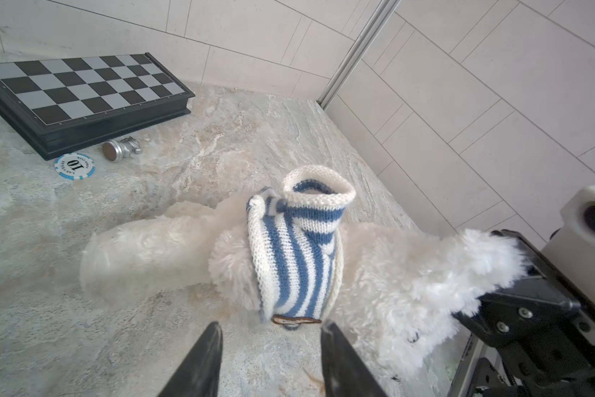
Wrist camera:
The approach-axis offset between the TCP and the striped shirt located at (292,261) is 56 millimeters.
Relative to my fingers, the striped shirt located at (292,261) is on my right.
